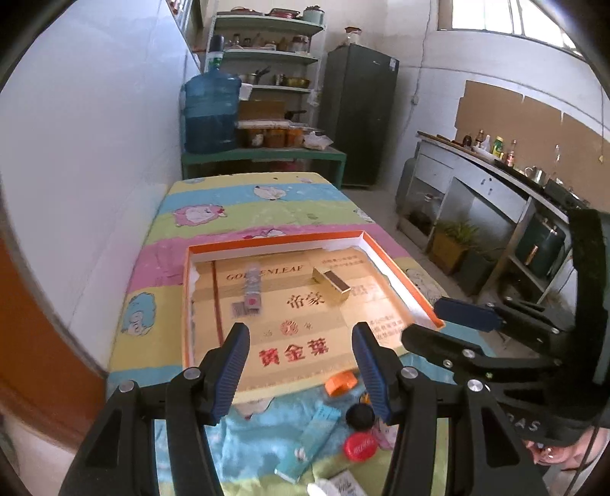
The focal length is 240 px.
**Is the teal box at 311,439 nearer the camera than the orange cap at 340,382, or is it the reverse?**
The teal box.

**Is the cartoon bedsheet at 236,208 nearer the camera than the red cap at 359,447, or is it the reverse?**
The red cap.

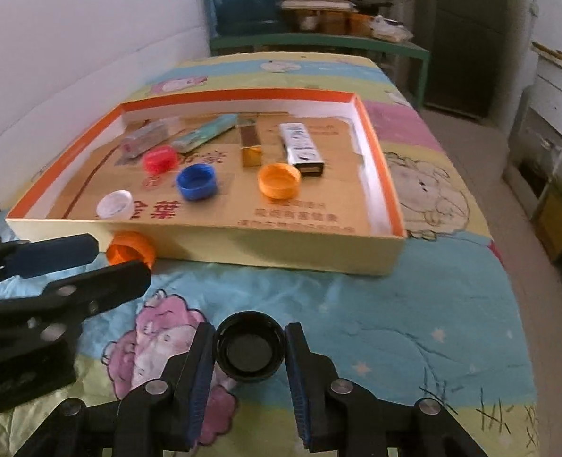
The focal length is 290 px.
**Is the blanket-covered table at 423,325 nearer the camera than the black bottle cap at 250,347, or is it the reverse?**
The black bottle cap.

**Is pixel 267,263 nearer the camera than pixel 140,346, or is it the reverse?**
Pixel 140,346.

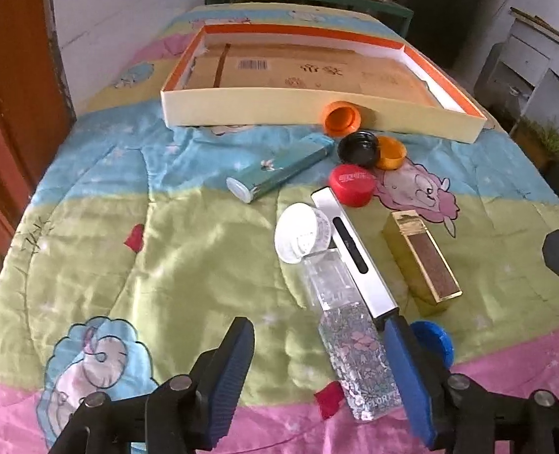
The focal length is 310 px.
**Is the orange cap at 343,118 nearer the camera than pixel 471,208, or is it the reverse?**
Pixel 471,208.

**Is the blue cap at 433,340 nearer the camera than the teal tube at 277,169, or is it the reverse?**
The blue cap.

